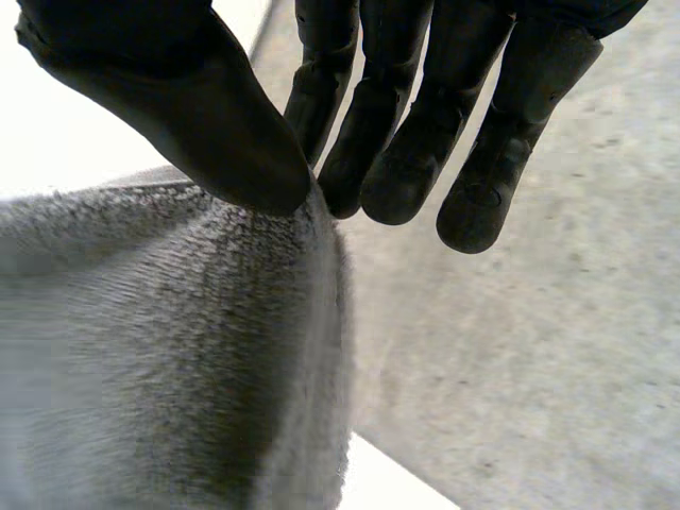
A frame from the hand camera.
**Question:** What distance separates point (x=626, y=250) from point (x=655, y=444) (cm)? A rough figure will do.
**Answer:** Roughly 24 centimeters.

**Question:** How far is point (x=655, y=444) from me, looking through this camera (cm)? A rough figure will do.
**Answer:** Roughly 51 centimeters.

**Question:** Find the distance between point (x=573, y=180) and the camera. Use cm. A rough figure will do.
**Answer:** Roughly 60 centimeters.

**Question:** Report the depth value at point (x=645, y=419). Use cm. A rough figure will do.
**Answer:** Roughly 52 centimeters.

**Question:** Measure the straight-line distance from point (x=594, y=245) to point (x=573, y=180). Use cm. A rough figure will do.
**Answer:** Roughly 10 centimeters.

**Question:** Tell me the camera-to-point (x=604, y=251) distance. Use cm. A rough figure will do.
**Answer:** Roughly 56 centimeters.

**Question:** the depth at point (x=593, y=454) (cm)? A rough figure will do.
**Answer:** Roughly 54 centimeters.

